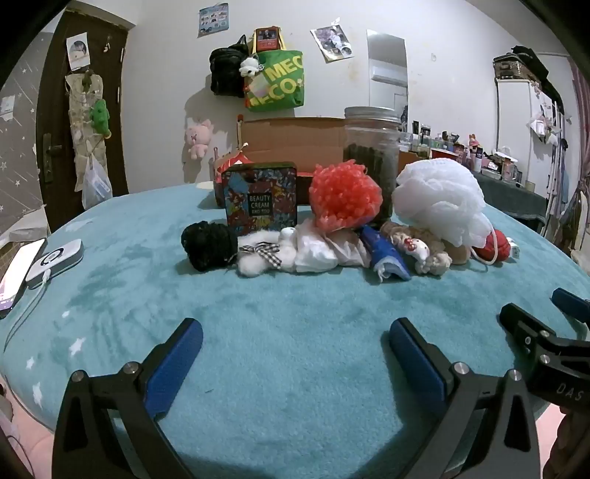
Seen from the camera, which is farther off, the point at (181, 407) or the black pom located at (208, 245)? The black pom located at (208, 245)
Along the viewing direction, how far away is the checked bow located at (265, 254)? Roughly 15.6 cm
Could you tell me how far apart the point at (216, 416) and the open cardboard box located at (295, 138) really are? Roughly 52.7 cm
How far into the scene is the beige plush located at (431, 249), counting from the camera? Roughly 15.3 cm
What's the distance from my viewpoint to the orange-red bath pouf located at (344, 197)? Roughly 14.5 cm
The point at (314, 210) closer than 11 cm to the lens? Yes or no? No
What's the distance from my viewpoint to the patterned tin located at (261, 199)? Roughly 19.7 cm
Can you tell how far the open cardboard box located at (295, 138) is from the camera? Roughly 47.5 cm
